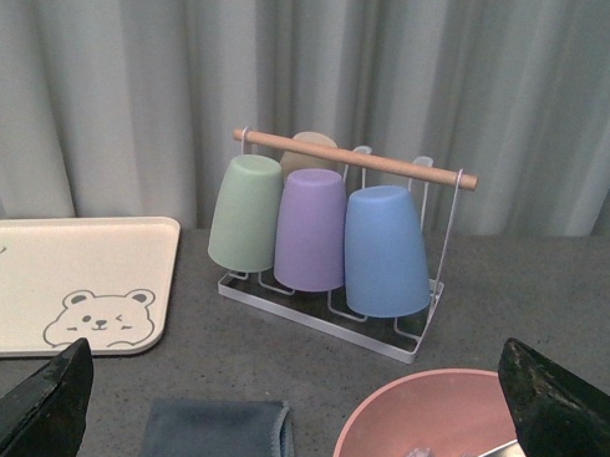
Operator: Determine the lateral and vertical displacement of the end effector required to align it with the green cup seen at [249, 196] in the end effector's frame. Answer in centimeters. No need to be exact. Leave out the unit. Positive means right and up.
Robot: [-1, -14]
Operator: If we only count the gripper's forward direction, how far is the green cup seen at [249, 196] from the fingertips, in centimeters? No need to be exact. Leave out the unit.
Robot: 37
